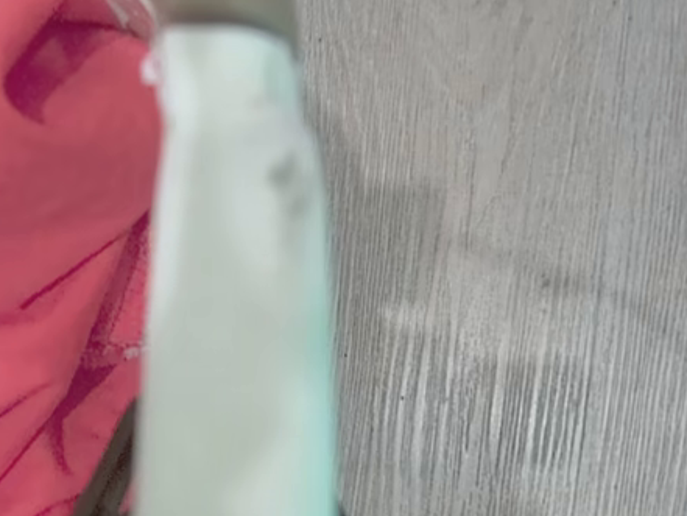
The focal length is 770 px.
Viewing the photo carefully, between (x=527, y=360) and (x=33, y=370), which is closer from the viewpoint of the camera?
(x=33, y=370)

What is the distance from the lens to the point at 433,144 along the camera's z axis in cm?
37.3

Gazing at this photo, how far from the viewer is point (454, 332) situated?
14.50 inches

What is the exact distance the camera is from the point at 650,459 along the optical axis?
0.373 metres

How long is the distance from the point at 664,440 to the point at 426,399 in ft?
0.351

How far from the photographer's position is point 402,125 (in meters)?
0.373

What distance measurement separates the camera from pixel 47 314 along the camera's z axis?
0.129 metres

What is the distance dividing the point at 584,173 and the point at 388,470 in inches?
6.35

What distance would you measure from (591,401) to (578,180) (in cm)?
10.0

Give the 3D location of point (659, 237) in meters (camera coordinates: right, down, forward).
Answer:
(0.139, -0.009, 0.377)

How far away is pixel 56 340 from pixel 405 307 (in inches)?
9.87

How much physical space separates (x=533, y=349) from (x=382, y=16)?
16.9 centimetres

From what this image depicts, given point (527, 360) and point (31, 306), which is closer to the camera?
point (31, 306)

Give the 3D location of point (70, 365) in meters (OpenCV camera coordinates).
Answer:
(-0.049, 0.019, 0.132)

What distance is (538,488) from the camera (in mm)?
366

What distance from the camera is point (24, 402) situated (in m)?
0.131

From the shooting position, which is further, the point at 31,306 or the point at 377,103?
the point at 377,103

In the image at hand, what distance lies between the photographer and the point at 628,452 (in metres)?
0.372

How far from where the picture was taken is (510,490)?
0.365m

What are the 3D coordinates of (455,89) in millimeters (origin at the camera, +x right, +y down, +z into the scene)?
(50, -78, 375)

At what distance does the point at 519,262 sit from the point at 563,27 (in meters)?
0.109
